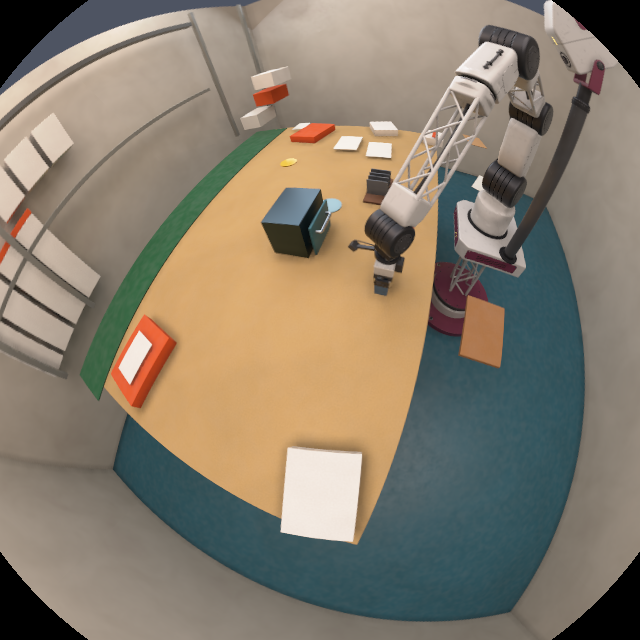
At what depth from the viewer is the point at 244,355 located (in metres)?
0.696

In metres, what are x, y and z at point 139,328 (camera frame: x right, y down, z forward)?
(-0.717, 0.034, 0.757)

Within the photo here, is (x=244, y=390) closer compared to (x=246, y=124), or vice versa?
(x=244, y=390)

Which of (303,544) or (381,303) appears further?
(303,544)

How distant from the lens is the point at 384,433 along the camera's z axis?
1.785ft

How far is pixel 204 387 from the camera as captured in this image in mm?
669

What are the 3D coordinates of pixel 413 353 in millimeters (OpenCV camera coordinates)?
(259, 93, 621)

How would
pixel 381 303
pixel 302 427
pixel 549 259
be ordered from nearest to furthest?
1. pixel 302 427
2. pixel 381 303
3. pixel 549 259

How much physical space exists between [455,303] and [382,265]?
944 mm

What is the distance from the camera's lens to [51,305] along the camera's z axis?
689mm

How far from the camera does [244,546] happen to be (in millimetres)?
949

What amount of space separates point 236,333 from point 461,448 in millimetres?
1318

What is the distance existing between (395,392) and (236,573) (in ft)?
5.398

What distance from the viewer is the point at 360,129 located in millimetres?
1299

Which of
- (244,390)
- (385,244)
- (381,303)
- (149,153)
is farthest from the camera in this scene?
(149,153)

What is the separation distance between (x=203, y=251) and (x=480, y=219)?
1211 millimetres

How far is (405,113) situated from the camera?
5.641ft

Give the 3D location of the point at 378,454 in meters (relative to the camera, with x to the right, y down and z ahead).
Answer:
(0.148, 0.340, 0.523)

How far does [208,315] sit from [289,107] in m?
2.801

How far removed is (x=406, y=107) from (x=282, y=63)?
1.432 m

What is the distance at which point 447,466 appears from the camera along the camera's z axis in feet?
3.369

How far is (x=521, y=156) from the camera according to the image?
46.8 centimetres

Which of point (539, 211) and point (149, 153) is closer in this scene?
point (539, 211)
